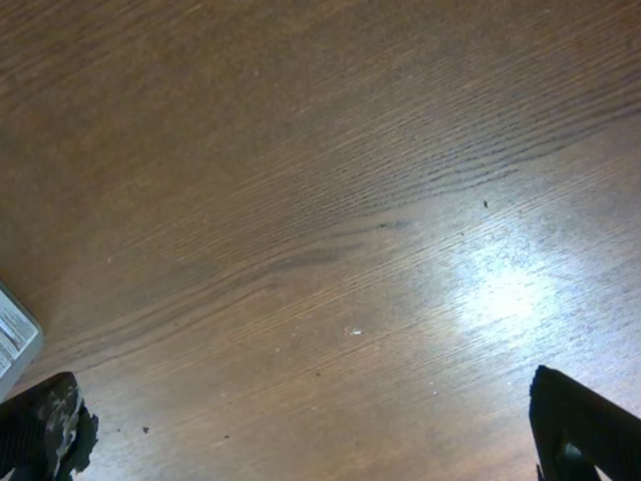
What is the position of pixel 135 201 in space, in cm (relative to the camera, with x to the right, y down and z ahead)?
(-11.5, -2.5, 26.1)

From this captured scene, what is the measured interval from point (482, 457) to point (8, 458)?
0.391m

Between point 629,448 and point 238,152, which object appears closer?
point 629,448

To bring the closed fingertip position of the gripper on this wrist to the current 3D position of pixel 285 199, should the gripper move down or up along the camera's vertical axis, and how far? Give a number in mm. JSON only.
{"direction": "up", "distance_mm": 60}

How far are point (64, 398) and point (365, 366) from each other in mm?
266

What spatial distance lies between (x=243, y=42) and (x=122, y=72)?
7.1cm

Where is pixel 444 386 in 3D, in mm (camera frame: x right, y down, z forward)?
(95, 113, 343)

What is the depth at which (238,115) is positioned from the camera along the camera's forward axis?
0.252 m

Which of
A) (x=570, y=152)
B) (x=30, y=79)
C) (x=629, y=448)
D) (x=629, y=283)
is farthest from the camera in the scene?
(x=629, y=283)

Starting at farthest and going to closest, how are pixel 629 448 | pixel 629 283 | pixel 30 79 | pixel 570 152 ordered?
pixel 629 283 → pixel 570 152 → pixel 30 79 → pixel 629 448

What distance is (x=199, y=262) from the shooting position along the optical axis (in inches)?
11.07

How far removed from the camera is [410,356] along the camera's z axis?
328 mm

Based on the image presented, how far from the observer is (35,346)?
27.1 centimetres

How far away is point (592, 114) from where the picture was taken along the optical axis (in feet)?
0.916

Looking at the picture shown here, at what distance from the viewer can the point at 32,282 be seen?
0.271 metres

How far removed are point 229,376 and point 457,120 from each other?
23.4 centimetres

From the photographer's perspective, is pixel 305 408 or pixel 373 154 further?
pixel 305 408

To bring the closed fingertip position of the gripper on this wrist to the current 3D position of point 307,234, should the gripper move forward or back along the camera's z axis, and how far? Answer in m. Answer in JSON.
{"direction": "forward", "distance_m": 0.189}

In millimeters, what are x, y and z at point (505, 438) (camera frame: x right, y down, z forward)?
(153, 165, 371)

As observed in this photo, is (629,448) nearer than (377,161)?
Yes

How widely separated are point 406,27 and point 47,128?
0.704 feet

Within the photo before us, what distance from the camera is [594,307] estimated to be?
0.333m

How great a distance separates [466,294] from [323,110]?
164mm

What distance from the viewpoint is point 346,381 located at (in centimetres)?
33.0

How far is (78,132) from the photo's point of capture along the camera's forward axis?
243mm

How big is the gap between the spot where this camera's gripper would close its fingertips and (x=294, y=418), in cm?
26.4

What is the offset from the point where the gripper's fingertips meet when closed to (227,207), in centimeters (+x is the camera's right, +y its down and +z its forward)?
(-5.2, -5.5, 17.6)
